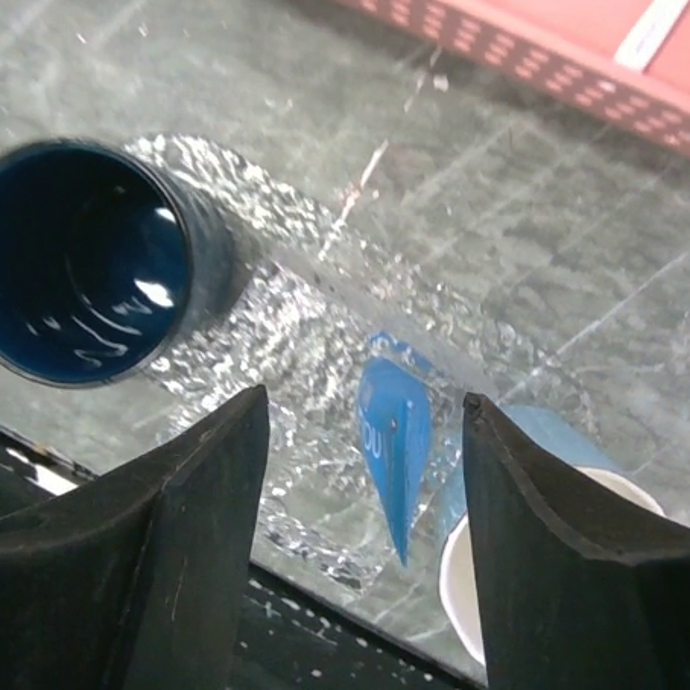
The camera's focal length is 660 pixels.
If the dark blue mug @ (87,250) switched sides relative to the gripper, would it end up on the camera's right?
Answer:
Yes.
Which border of the frame, right or left, lies furthest from the dark blue mug @ (87,250)?
Answer:
Right.
